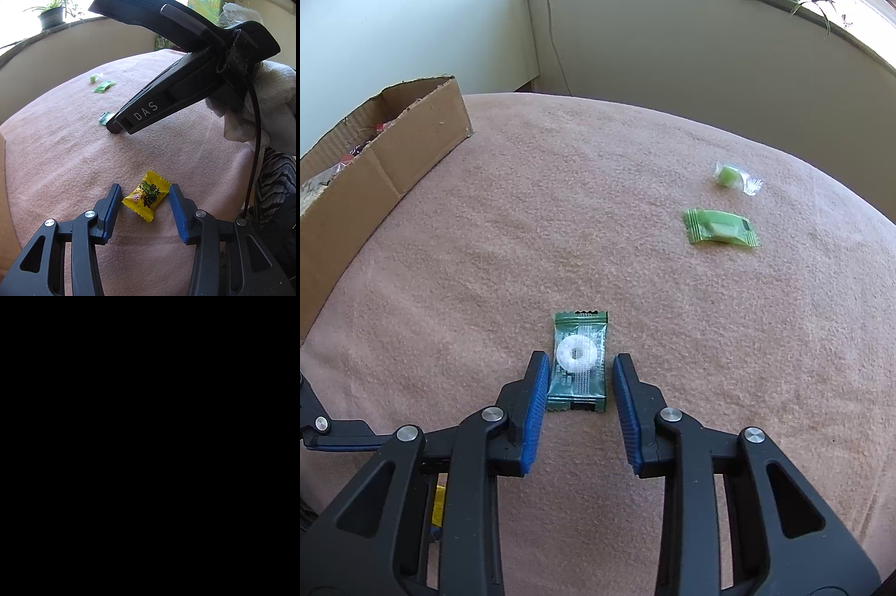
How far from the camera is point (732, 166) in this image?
7.31 inches

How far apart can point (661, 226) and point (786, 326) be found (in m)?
0.092

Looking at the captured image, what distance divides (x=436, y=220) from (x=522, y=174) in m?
0.068

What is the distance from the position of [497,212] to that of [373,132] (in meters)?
0.258

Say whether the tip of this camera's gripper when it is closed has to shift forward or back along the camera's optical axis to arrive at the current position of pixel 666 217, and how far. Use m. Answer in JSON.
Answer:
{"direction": "forward", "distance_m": 0.032}

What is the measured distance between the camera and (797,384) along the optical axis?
0.115m

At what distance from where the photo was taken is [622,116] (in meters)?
0.215

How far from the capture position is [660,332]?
132 millimetres

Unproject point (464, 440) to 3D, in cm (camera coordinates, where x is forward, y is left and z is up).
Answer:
(6.3, 3.5, -3.9)

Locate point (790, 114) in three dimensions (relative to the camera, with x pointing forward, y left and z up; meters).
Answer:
(0.389, -0.413, 0.374)

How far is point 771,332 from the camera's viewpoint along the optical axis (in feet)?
0.426

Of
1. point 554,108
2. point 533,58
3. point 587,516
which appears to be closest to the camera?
point 587,516

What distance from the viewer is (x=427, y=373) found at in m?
0.119

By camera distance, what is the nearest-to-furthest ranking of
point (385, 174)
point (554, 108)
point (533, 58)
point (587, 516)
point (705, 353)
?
point (587, 516)
point (705, 353)
point (385, 174)
point (554, 108)
point (533, 58)

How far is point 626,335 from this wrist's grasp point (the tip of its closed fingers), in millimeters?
26

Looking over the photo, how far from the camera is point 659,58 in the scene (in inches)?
16.35

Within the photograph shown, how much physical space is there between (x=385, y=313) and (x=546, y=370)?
0.107m

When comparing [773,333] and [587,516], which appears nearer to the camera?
[587,516]

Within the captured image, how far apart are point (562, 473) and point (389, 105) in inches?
15.82

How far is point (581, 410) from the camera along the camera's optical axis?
0.379ft

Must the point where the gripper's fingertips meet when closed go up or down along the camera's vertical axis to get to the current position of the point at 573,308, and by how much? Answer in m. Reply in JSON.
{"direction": "up", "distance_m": 0.028}

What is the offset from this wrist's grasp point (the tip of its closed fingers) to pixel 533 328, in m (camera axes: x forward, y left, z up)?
(0.003, 0.023, 0.018)

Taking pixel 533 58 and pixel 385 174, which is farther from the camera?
pixel 533 58

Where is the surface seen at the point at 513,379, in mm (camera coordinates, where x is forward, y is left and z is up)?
(121, 38, -37)

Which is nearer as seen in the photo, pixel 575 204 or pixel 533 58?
pixel 575 204

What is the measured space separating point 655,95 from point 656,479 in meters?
0.662

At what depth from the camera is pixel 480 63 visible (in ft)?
1.242
